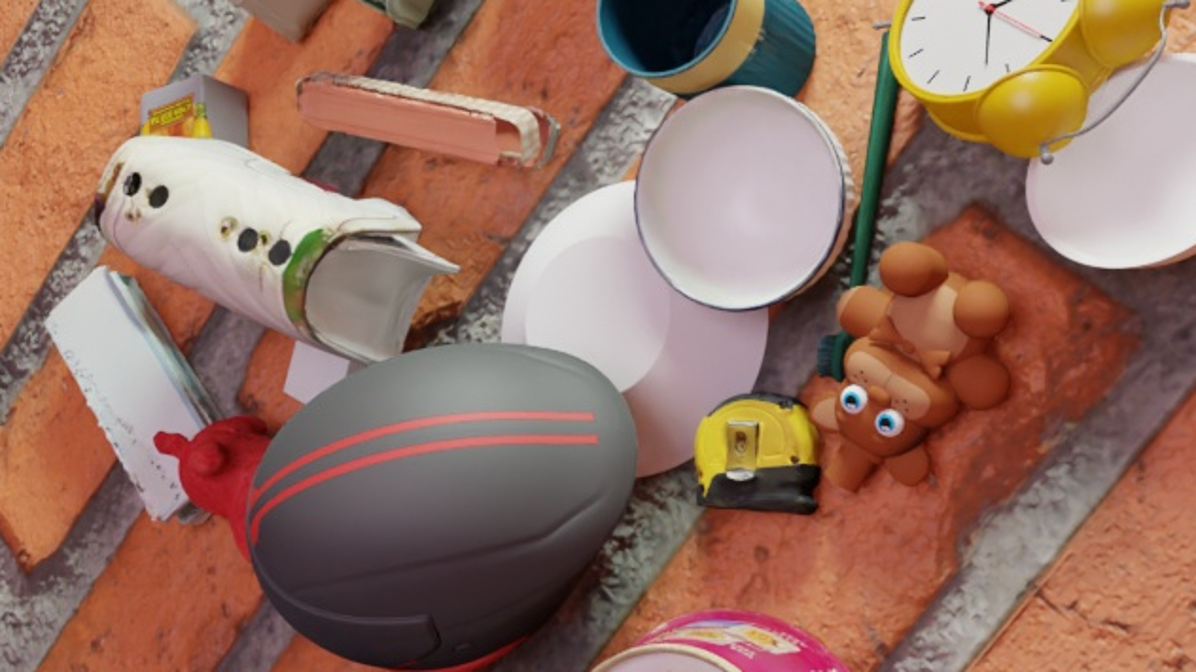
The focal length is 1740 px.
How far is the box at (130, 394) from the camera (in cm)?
121.5
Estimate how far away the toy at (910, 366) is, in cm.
86.9
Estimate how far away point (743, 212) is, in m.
0.896
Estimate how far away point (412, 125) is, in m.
1.078
